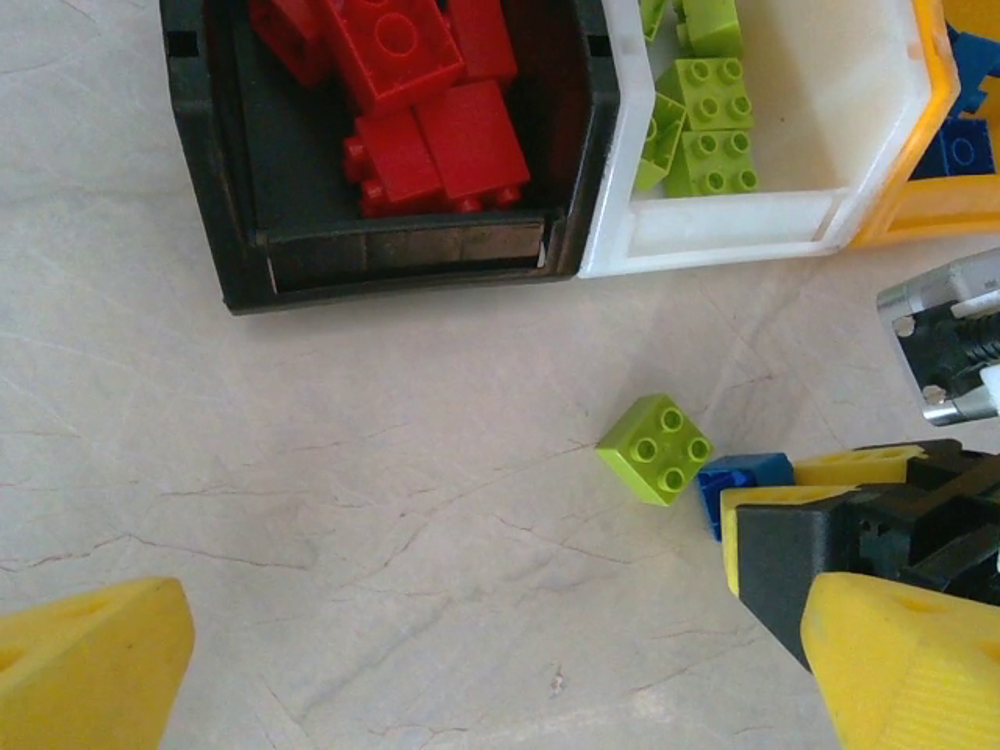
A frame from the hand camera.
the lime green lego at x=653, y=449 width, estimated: 3.5 cm
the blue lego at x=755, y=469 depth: 23.6 cm
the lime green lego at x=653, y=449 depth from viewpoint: 23.1 cm
